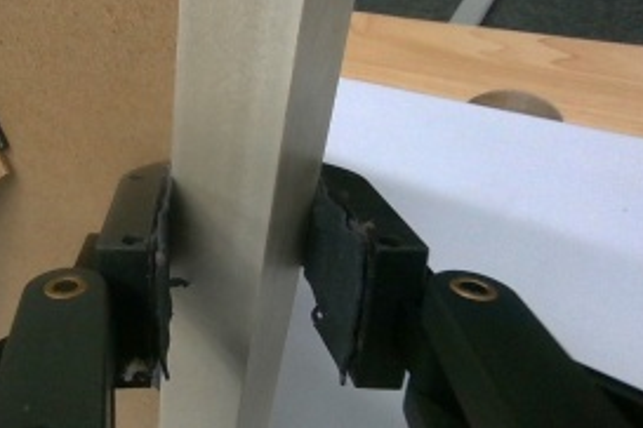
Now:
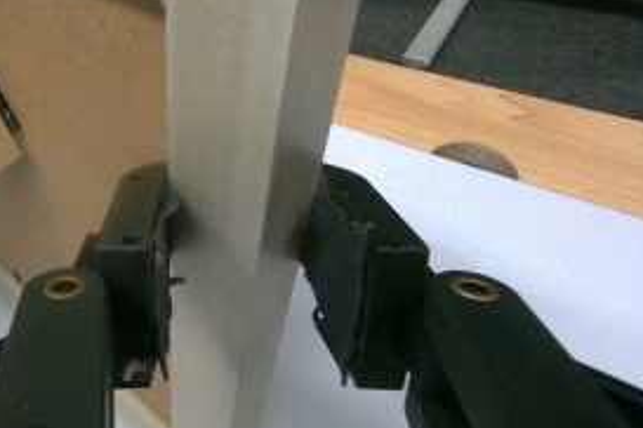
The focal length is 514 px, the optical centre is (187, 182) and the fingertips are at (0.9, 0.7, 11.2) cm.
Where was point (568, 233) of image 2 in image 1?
[618, 172]
